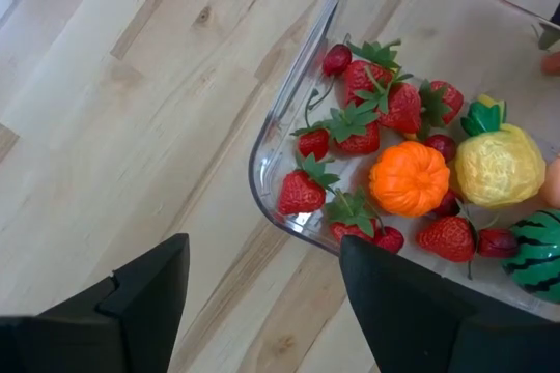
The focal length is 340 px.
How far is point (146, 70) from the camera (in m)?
0.27
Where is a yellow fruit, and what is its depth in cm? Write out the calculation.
Location: (500, 164)
Endpoints: (485, 133), (513, 203)
Size in the image = √((513 - 485)² + (203 - 133)²) = 75 px
True size ≈ 4.9 cm
Depth = focal length × true size / size in the image = 340 × 4.9 / 75 = 22.2 cm
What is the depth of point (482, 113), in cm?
23.9
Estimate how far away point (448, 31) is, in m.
0.27
